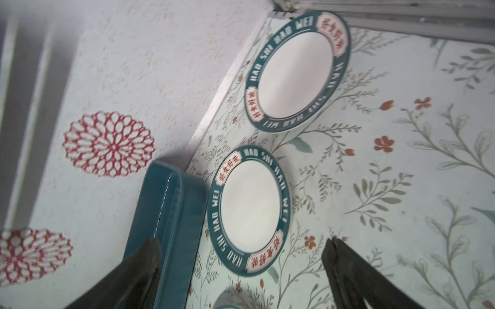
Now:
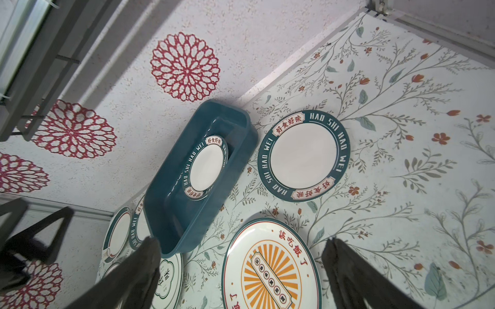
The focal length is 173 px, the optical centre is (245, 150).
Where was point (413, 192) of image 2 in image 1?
[376, 231]
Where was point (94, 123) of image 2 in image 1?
[36, 238]
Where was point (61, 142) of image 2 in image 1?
[8, 273]
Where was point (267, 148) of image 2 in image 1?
[215, 204]
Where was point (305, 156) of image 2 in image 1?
[253, 203]
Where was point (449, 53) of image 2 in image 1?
[359, 33]
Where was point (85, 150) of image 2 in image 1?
[40, 268]
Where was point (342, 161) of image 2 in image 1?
[285, 205]
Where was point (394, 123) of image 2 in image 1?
[328, 138]
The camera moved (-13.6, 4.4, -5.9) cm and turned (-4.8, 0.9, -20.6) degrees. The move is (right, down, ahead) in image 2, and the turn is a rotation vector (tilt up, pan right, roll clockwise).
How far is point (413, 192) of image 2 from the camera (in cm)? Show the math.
Same point in image 1: (376, 231)
Lens distortion: small
Corrected for the turn = (376, 231) rotated by (4.8, -0.9, 20.6) degrees = (334, 251)
Disparity in x = 334 - 413 = -79 px
Pixels from centre = 334 - 245 = 89 px
Depth = (focal length * move right - pixels from centre * move ahead) / disparity = (173 * (-13.6) - 89 * (-5.9)) / (-79) = (-2352.8 - (-525.1)) / (-79) = -1827.7 / (-79) = 23.1 cm
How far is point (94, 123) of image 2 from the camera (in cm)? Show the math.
Same point in image 1: (36, 238)
Lens distortion: small, but non-square pixels can throw off triangulation
Depth: about 49.1 cm
